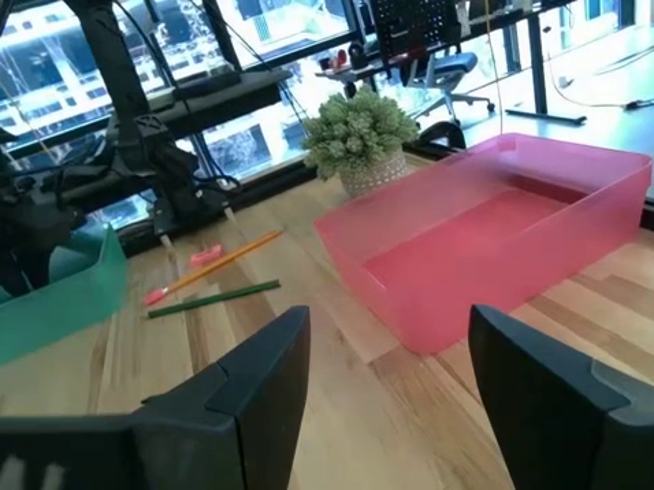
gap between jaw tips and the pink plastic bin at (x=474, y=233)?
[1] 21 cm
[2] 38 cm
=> 2
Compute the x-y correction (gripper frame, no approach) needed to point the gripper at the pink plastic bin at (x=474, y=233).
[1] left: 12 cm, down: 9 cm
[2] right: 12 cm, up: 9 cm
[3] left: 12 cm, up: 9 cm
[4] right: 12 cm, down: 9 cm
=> 4
